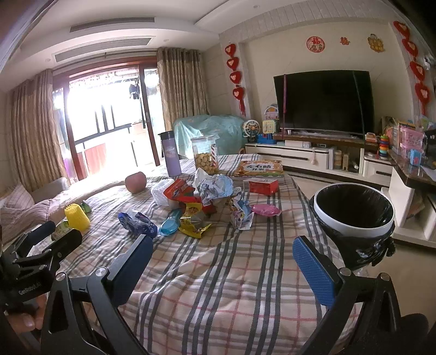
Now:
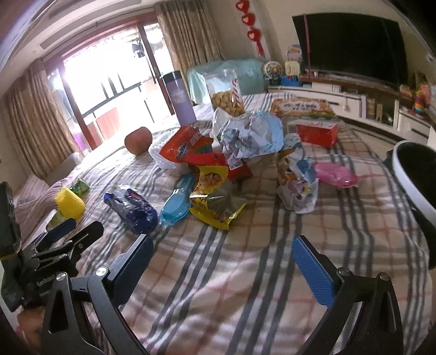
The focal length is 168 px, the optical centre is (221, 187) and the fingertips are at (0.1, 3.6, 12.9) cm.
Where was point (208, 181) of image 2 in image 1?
[190, 211]
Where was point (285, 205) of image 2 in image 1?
[233, 226]
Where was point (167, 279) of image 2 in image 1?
[164, 262]
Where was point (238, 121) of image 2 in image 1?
[209, 180]
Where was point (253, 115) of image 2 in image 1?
[217, 177]
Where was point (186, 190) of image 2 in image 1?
[176, 217]
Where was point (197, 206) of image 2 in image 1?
[184, 224]
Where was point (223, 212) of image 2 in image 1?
[198, 229]
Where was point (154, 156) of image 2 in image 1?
[154, 195]
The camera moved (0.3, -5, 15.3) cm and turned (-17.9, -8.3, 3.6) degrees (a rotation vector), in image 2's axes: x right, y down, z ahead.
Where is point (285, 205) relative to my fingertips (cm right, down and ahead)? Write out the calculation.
Same point in image 1: (233, 226)
Lens distortion: small
Without the rotation = (233, 226) rotated by (17.9, 8.3, -3.6) degrees = (258, 171)
Disparity in y = 171 - 205 = -34 px
Pixels from centre = 171 - 187 = -16 px
Depth = (focal length × move down - pixels from centre × move ahead) / disparity = (168 × (-5) - (-16) × 15.3) / (-34) = (-840 - (-244.8)) / (-34) = -595.2 / (-34) = 17.5 cm
Right of the camera ≈ 7.1 cm
Down from the camera ≈ 1.9 cm
From the fingertips = (right, down, depth) - fingertips = (7.1, 1.9, 17.5) - (0.1, 3.6, 12.9) = (7.0, -1.7, 4.6) cm
Would closing now pinch that exact spot? no
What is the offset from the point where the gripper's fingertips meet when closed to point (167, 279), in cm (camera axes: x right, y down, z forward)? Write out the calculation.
Same point in image 1: (164, 262)
Lens distortion: significant, but it mostly cancels in the depth
Without the rotation = (164, 262) rotated by (17.9, 8.3, -3.6) degrees = (196, 206)
Disparity in y = 206 - 279 = -73 px
Pixels from centre = 206 - 187 = 19 px
Depth = (focal length × move down - pixels from centre × move ahead) / disparity = (168 × (-5) - 19 × 15.3) / (-73) = (-840 - 290.7) / (-73) = -1130.7 / (-73) = 15.5 cm
Right of the camera ≈ -5.7 cm
Down from the camera ≈ 9.9 cm
From the fingertips = (right, down, depth) - fingertips = (-5.7, 9.9, 15.5) - (0.1, 3.6, 12.9) = (-5.8, 6.3, 2.6) cm
Would closing now pinch that exact spot? no
